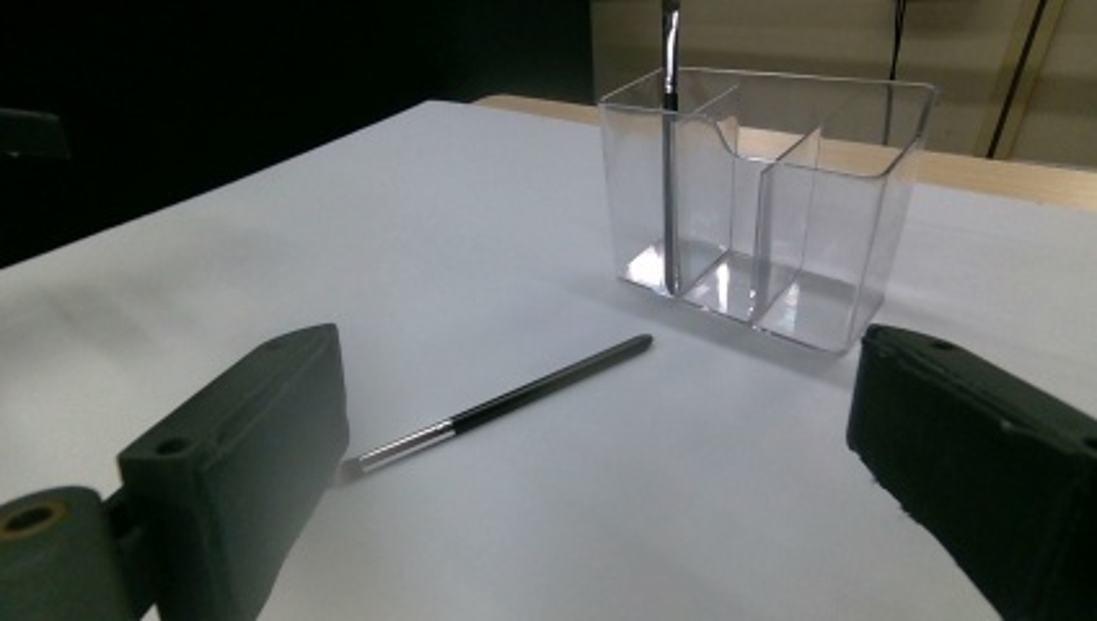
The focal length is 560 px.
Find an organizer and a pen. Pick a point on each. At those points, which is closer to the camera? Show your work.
Organizer: at (759, 179), depth ≈ 22.5 cm
Pen: at (562, 379), depth ≈ 25.6 cm
Depths: 22.5 < 25.6
Answer: organizer
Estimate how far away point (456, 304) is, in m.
0.325
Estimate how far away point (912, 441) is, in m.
0.077
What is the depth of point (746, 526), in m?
0.190
